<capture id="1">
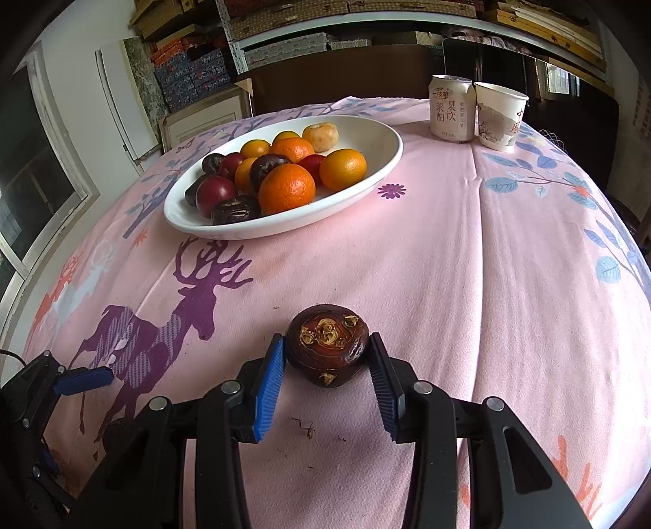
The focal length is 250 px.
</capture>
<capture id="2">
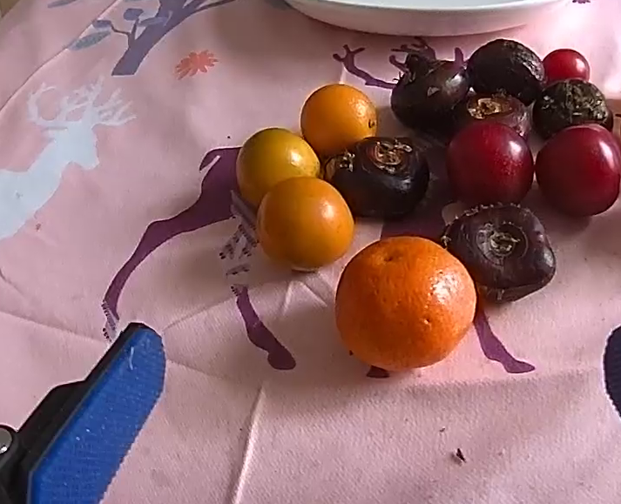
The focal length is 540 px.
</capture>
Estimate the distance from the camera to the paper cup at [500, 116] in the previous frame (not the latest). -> Roughly 7.8in.
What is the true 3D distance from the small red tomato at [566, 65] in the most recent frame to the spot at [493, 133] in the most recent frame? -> Roughly 3.7in in a straight line.
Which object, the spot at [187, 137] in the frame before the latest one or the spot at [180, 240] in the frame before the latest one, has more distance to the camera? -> It would be the spot at [187, 137] in the frame before the latest one.
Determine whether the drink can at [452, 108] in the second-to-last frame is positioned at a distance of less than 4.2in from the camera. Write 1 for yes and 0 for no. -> 0
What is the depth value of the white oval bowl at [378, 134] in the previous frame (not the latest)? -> It's 9.8in away.
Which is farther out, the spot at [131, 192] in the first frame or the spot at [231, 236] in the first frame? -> The farther one is the spot at [131, 192] in the first frame.
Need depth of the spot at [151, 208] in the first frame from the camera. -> The depth is 11.9in.
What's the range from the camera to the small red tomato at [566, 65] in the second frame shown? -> The small red tomato at [566, 65] in the second frame shown sits about 10.1in away.
